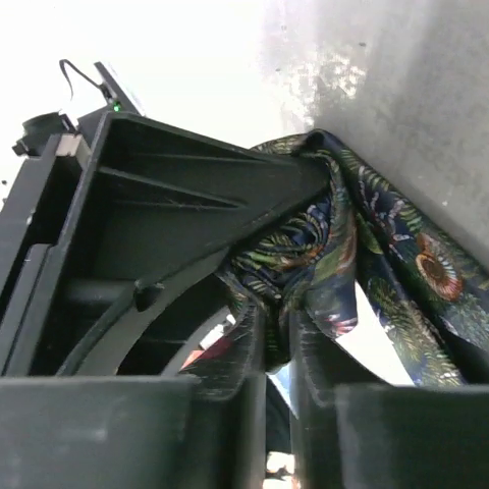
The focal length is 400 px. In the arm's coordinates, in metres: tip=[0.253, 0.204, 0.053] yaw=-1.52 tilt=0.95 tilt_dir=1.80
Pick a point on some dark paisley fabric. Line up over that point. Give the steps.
Dark paisley fabric: at (439, 306)
Spot straight below the gripper: (354, 253)
Error right in the picture ~ 0.038 m
Error up in the picture ~ 0.018 m (measured parallel to the ground, though from here the point appears below the landing spot)
Picture right, in the arm's axes = (cos(yaw), sin(yaw)) = (cos(-1.52), sin(-1.52)) = (0.051, -0.999)
Picture up, in the arm's axes = (-sin(yaw), cos(yaw)) = (0.999, 0.051)
Move = error right * picture right + error up * picture up = 0.038 * (0.051, -0.999) + 0.018 * (0.999, 0.051) = (0.020, -0.037) m
New position = tip + move = (0.253, 0.204) + (0.020, -0.037) = (0.273, 0.167) m
Distance to move = sqrt(0.020**2 + (-0.037)**2) = 0.042 m
Lined up before the move (within 0.02 m)? 0.042 >= 0.02, so no
